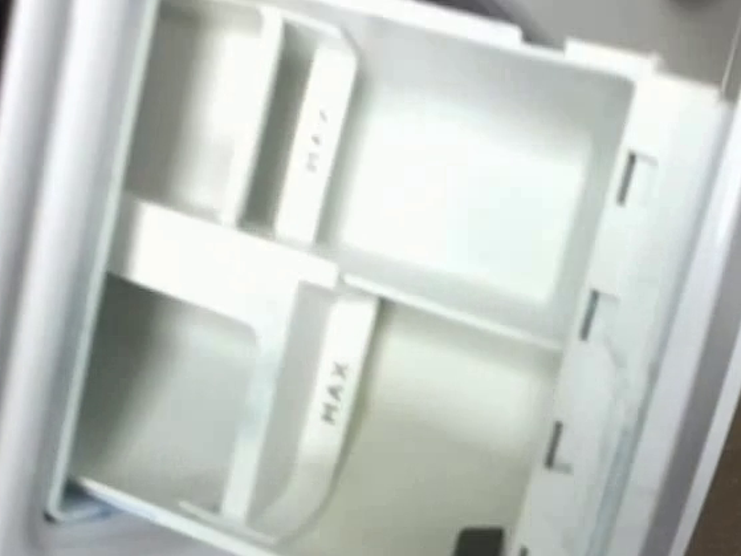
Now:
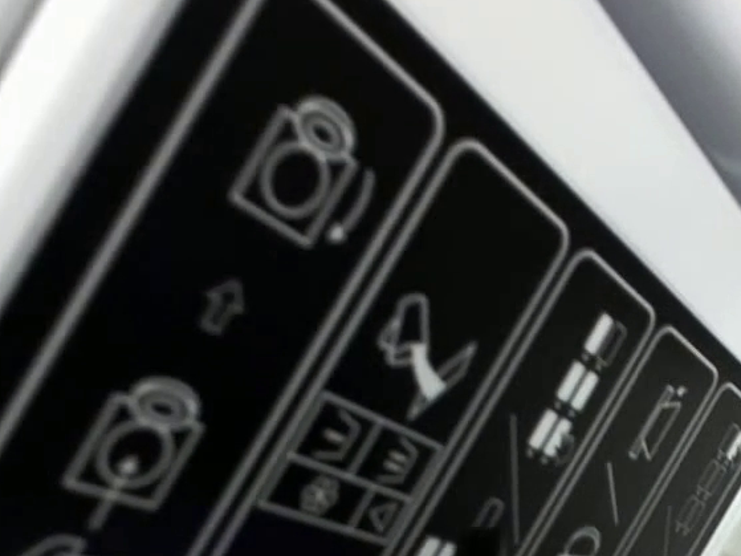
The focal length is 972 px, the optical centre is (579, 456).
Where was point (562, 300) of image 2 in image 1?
out of view
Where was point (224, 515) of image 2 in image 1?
out of view
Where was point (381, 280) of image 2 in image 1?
out of view
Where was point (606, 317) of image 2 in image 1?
out of view
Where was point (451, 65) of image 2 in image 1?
out of view
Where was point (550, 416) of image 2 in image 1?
out of view
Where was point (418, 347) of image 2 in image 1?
out of view
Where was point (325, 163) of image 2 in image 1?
out of view
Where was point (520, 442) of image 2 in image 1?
out of view
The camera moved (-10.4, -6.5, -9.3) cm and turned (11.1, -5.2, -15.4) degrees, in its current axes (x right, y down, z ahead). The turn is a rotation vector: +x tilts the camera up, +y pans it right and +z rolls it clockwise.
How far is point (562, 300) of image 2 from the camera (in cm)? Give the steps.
Same point in image 1: out of view, so can't triangulate
Estimated depth ~ 17.8 cm
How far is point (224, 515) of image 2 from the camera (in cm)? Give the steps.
Same point in image 1: out of view, so can't triangulate
Estimated depth ~ 14.2 cm
